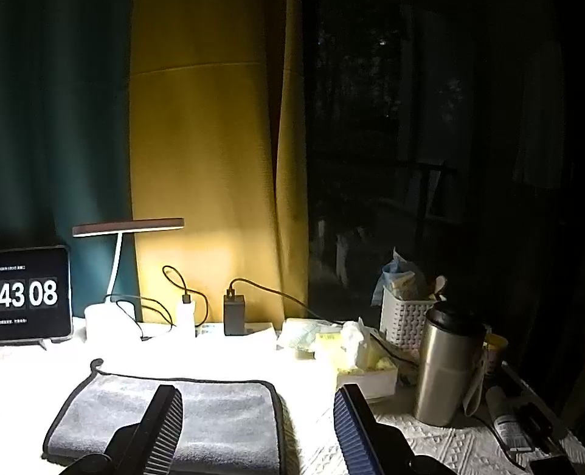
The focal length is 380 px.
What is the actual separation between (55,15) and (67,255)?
0.485 meters

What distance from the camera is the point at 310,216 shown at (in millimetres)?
726

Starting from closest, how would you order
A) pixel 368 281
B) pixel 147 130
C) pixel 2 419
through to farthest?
pixel 2 419, pixel 147 130, pixel 368 281

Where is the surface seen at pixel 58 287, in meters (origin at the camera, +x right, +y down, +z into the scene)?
(-0.449, 0.085, 0.617)

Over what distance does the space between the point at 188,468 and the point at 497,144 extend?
0.834m

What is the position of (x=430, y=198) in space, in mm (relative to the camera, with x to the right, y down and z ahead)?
(287, -87, 741)

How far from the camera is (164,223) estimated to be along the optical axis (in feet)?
1.649

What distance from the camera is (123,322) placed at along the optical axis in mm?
616

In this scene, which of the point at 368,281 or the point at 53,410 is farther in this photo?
the point at 368,281

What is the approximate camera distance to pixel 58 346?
1.909ft

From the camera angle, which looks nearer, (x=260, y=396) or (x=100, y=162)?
(x=260, y=396)

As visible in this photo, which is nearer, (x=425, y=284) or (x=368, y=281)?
(x=425, y=284)

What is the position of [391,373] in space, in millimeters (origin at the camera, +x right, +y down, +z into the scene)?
(144, 188, 495)

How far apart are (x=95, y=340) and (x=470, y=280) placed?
2.584ft

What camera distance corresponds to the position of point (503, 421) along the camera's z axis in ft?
1.413

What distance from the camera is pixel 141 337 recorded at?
656 mm

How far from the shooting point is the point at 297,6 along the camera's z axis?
0.529 m

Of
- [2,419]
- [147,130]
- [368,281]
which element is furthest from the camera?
[368,281]

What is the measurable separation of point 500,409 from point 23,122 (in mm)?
987

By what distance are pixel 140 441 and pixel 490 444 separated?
0.513 metres

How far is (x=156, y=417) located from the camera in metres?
0.089

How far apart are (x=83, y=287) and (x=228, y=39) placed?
542mm

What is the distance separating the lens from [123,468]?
6.6 centimetres
